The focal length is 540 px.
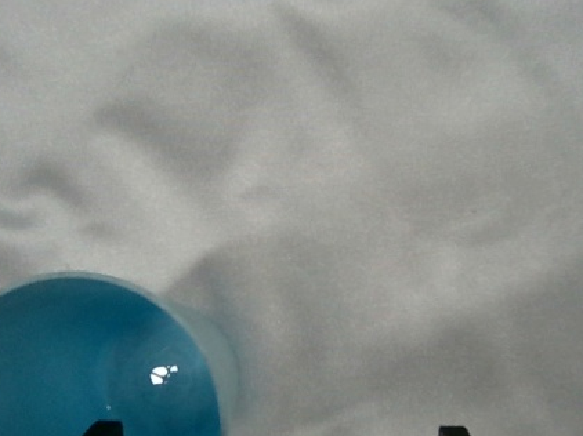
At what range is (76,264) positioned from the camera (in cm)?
21.5

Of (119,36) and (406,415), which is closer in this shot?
(406,415)

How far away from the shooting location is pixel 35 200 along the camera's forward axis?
21.9 centimetres

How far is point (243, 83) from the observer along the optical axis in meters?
0.222

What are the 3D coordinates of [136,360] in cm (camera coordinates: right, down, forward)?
(-6.0, 5.5, 20.7)

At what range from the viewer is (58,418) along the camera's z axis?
17.7 cm

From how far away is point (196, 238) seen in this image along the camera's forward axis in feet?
0.703

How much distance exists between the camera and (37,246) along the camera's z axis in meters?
0.217

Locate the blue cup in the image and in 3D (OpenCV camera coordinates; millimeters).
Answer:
[62, 414], at (-77, 66, 179)

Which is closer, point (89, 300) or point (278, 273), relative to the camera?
point (89, 300)

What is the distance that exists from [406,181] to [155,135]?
0.337ft

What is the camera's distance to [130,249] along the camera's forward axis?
0.215 meters

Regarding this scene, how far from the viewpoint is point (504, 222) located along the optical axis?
209 millimetres

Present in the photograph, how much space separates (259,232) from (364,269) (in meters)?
0.044

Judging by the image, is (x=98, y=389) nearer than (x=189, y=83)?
Yes

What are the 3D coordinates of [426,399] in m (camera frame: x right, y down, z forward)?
(0.052, 0.070, 0.201)

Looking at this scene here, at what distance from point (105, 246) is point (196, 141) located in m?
0.055
